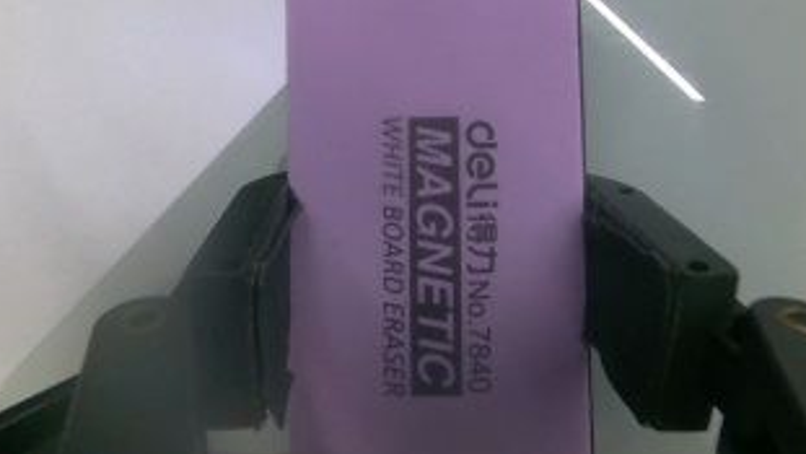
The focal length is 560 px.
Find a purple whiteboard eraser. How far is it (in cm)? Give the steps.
Location: (439, 408)
Edge pixels: (304, 211), (581, 211)
Span in pixels = 581 − 304 = 277 px
True span ≈ 4.0 cm
Depth = focal length × true span ÷ span in pixels = 560 × 4.0 ÷ 277 = 8.1 cm
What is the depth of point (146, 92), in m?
0.321
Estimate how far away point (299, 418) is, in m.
0.082
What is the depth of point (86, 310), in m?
0.178
